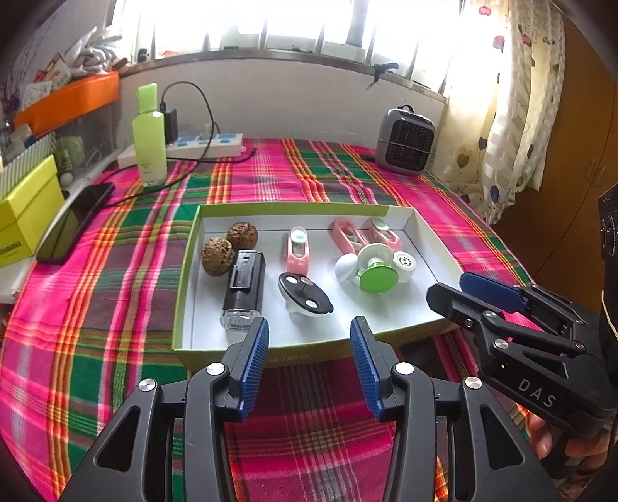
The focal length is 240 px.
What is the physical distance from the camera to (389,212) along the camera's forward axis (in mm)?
261

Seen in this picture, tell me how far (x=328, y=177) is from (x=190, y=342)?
12.40 inches

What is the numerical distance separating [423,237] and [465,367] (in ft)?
0.495

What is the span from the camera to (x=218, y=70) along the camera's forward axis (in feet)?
1.311

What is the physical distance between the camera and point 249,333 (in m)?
0.103

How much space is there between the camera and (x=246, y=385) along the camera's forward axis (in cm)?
7.4

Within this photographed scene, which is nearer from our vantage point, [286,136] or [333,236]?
[333,236]

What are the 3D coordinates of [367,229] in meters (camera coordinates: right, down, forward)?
(0.068, -0.037, 0.267)

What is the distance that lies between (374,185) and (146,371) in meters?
0.393

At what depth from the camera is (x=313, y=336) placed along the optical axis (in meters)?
0.171

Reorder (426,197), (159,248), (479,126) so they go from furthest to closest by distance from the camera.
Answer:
(479,126) → (426,197) → (159,248)

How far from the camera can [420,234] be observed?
0.255m

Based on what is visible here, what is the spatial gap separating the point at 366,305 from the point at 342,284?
0.029 meters

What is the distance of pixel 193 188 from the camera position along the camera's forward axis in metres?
0.292

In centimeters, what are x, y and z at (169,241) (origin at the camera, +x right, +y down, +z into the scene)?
(-14.5, -2.2, 21.6)

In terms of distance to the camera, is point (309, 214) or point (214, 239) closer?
point (214, 239)

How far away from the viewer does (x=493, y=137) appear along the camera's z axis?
420 millimetres

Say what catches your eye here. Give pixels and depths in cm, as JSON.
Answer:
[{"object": "green-and-white spool-shaped toy", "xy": [373, 268], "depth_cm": 18.9}]
